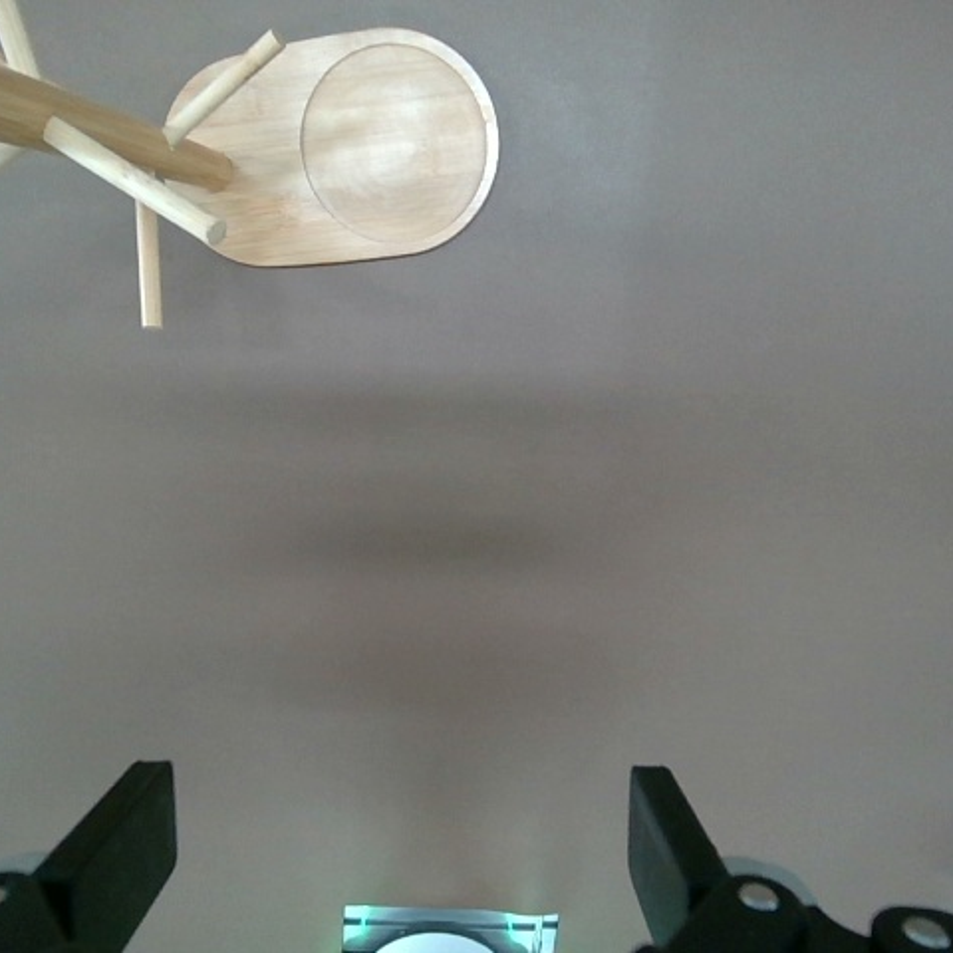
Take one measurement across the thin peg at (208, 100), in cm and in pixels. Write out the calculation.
Physical span ≈ 7.4 cm
Edges: (168, 136), (278, 38)
Apparent span = √((278 − 168)² + (136 − 38)²) = 147 px
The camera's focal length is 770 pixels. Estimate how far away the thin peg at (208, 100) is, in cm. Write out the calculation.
Depth = focal length × physical span / apparent span = 770 × 7.4 / 147 = 38.8 cm
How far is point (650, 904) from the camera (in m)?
0.133
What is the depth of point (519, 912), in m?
0.707
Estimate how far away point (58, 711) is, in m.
0.638
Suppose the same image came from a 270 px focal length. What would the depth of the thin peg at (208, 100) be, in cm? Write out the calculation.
Depth = focal length × physical span / apparent span = 270 × 7.4 / 147 = 13.6 cm
